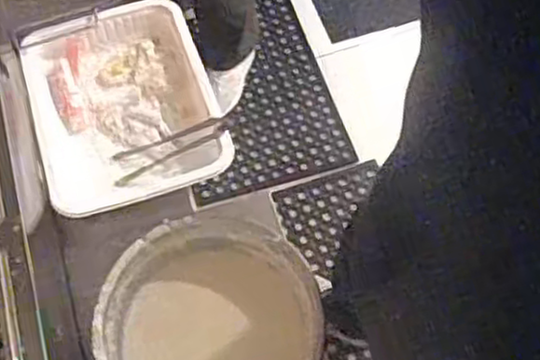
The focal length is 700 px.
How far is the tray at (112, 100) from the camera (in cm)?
82.4
